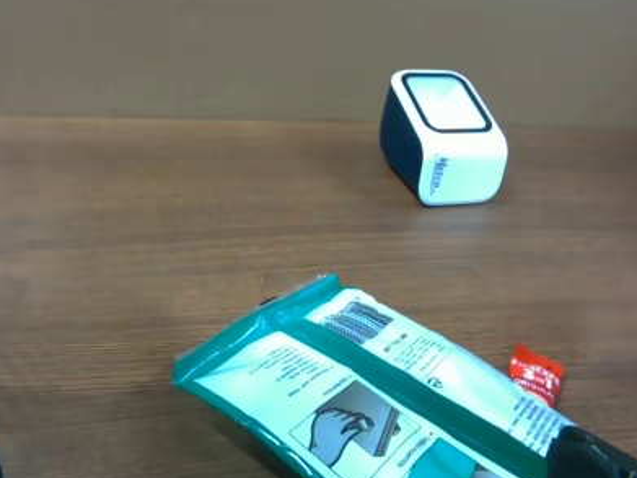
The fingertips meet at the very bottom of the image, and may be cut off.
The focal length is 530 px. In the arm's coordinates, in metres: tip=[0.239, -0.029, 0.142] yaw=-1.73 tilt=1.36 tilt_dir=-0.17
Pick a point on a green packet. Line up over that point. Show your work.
Green packet: pixel (406, 403)
Where the gripper would land: below the image
Offset right in the image ≈ 0.074 m
Offset up in the image ≈ 0.108 m
Image right, in the arm's axes = (cos(yaw), sin(yaw)) = (cos(-1.73), sin(-1.73)) = (-0.159, -0.987)
Image up, in the arm's axes = (-sin(yaw), cos(yaw)) = (0.987, -0.159)
Move = offset right × image right + offset up × image up = 0.074 × (-0.159, -0.987) + 0.108 × (0.987, -0.159) = (0.095, -0.090) m
New position = tip + move = (0.239, -0.029) + (0.095, -0.090) = (0.334, -0.119) m
Distance to move = √(0.095² + (-0.090)²) = 0.131 m
Lined up to begin with (within 0.02 m)? 0.131 ≥ 0.02, so no
